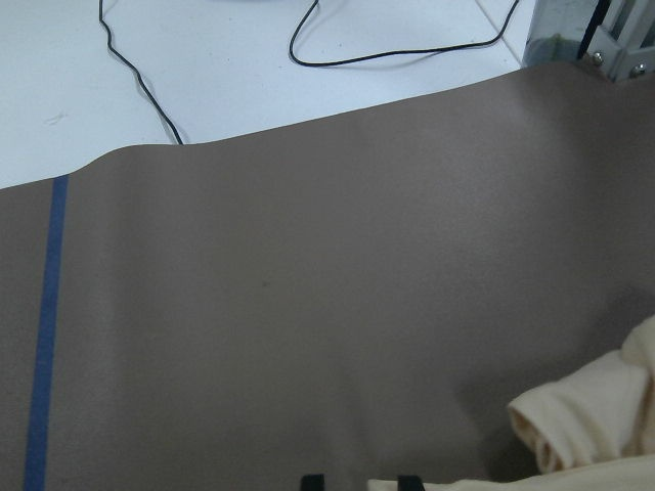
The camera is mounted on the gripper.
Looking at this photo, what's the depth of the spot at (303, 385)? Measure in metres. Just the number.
0.229
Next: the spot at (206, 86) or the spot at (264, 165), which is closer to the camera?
spot at (264, 165)
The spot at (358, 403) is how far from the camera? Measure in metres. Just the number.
0.222
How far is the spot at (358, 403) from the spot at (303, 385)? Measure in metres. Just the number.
0.028
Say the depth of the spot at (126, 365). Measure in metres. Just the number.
0.242
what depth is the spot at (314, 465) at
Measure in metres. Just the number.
0.210
